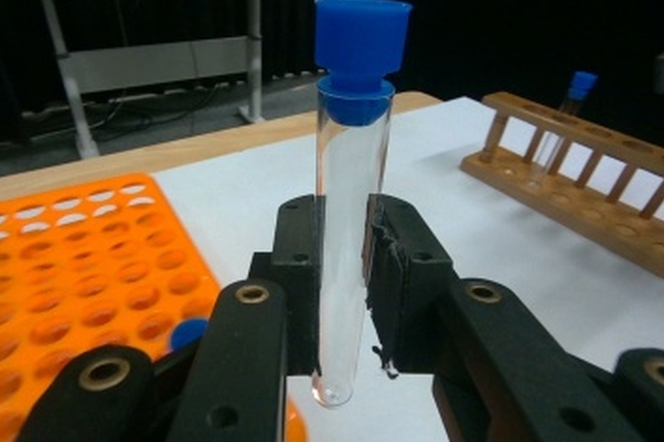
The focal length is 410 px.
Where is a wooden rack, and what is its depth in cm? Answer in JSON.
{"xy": [663, 247], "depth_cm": 34.5}
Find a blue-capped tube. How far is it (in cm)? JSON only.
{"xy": [362, 23], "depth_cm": 5.8}
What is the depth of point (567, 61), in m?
0.99
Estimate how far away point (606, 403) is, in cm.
4.8
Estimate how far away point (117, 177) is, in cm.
31.3
